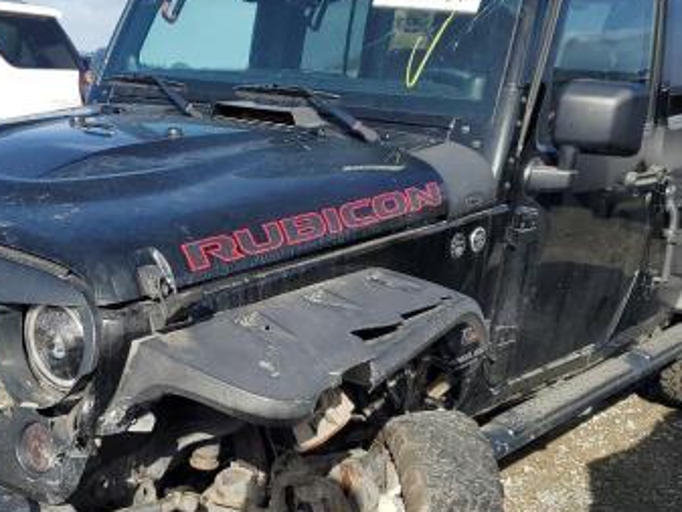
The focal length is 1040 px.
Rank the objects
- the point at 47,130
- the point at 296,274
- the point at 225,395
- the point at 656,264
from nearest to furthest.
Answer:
1. the point at 225,395
2. the point at 296,274
3. the point at 47,130
4. the point at 656,264

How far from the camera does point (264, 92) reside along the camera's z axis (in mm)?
3712

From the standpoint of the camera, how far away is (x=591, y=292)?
421cm

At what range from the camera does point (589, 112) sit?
330 centimetres

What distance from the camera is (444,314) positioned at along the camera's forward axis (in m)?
2.89

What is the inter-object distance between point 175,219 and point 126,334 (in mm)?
381

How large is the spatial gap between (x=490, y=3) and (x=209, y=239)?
154cm

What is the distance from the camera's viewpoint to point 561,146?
3552 mm

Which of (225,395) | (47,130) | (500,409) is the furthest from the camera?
(500,409)

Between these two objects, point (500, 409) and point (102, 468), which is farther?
point (500, 409)

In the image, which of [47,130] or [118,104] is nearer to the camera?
[47,130]

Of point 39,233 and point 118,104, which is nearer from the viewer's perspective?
point 39,233

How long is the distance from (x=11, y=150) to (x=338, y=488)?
1.34 meters

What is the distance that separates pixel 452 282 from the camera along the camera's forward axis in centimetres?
335

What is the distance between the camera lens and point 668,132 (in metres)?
4.52

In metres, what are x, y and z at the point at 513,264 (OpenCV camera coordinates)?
(0.58, 0.03, 3.63)

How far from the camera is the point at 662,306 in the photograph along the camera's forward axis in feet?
16.2

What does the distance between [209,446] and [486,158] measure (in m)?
1.36

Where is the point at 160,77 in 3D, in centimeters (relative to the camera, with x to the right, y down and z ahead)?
(-70, -69, 404)

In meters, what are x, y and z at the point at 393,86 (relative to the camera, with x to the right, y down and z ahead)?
(0.17, -0.58, 3.63)

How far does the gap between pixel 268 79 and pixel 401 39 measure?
1.67 feet

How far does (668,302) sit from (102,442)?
3.29m

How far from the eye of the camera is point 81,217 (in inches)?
96.1
